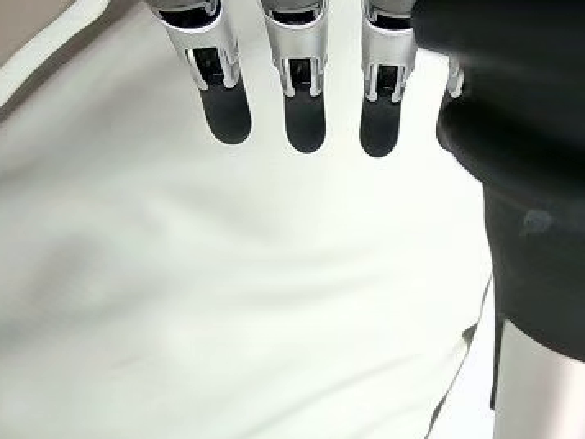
Query: What's the distance to the point at 287,177 from the camera position? In centimeters, please. Just the number.
Result: 35.2
Query: What's the z-distance of the point at 210,161 from the camera? In centimeters, please. Just the number.
Result: 33.9
Query: What's the range from the camera to the point at 56,167? In centimeters, please. Just the number.
Result: 34.6
Query: Pick the farther one: the point at 543,153 or the point at 99,298.
Result: point at 99,298
Query: I'm trying to tell which is farther from the camera, the point at 530,354 or the point at 222,190.
Result: point at 222,190
Query: distance the point at 99,298 and the point at 543,153
In centimeters, please. Just the number.
Result: 28.5
Query: The point at 222,190 to the point at 56,167, how far? In centimeters, please. Just the number.
Result: 10.6
Query: Please determine how far apart the point at 530,354 and the point at 287,177 are. In centimeters, please. Just the number.
Result: 28.5
